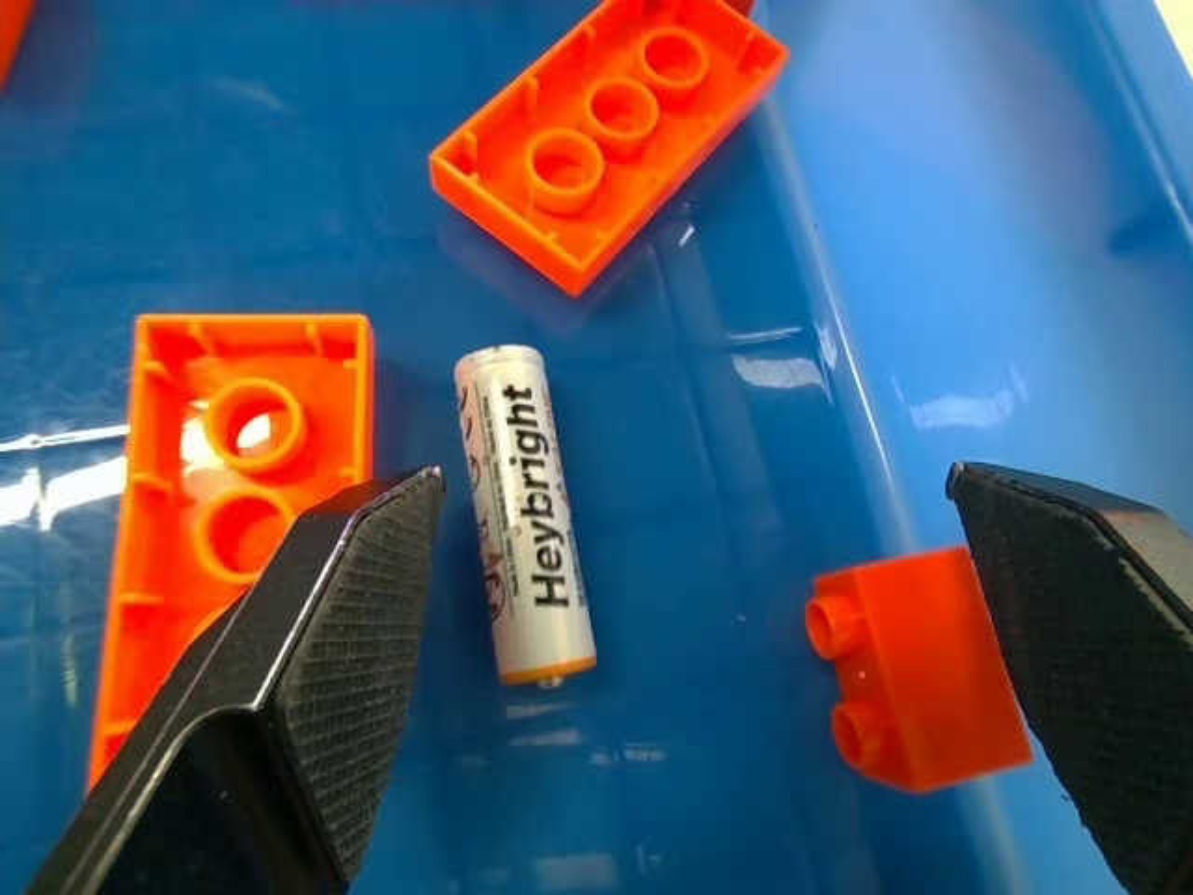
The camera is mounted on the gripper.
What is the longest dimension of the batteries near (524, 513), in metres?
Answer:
0.049 m
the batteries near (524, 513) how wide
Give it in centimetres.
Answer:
1.4 cm
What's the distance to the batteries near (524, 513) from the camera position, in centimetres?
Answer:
10.6 cm
